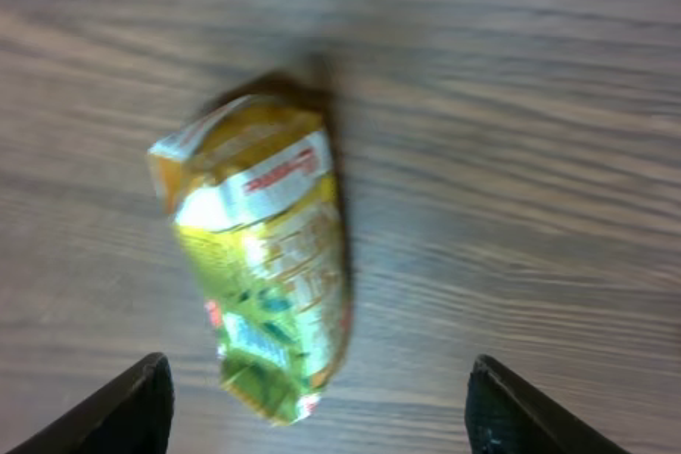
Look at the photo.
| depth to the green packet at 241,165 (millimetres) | 151 |
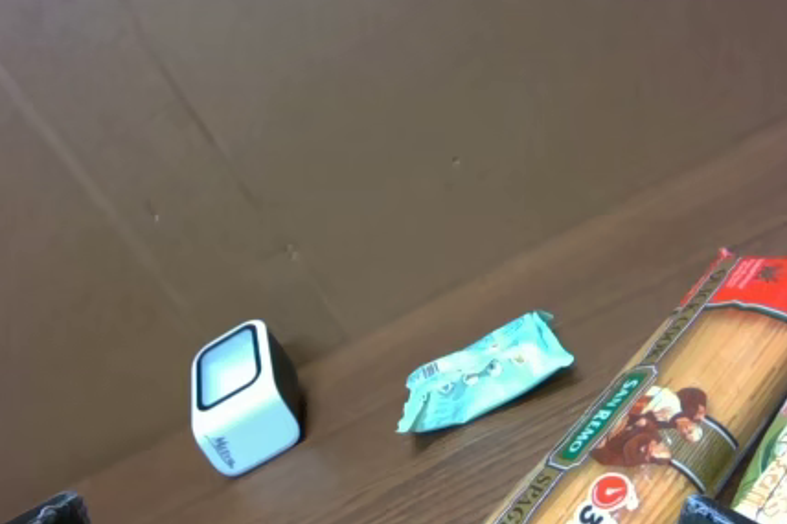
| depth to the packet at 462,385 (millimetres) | 436 |
